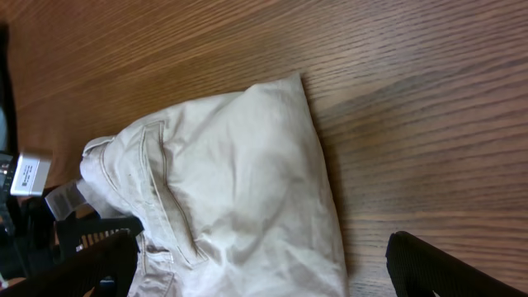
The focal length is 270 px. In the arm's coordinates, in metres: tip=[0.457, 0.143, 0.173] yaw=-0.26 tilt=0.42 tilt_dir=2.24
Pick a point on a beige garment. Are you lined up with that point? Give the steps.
Beige garment: at (211, 169)
Where the gripper would land: (323, 154)
Offset right in the picture ≈ -0.109 m
Offset up in the picture ≈ -0.022 m
Picture right, in the arm's axes = (cos(yaw), sin(yaw)) = (cos(-0.26), sin(-0.26)) = (0.966, -0.257)
Picture up, in the arm's axes = (-sin(yaw), cos(yaw)) = (0.257, 0.966)
Move = offset right × picture right + offset up × picture up = -0.109 × (0.966, -0.257) + (-0.022) × (0.257, 0.966) = (-0.111, 0.007) m
Goal = tip + move = (0.457, 0.143) + (-0.111, 0.007) = (0.346, 0.150) m
Length of the move = √((-0.111)² + 0.007²) = 0.111 m
Lined up (within 0.02 m)? 0.111 ≥ 0.02, so no
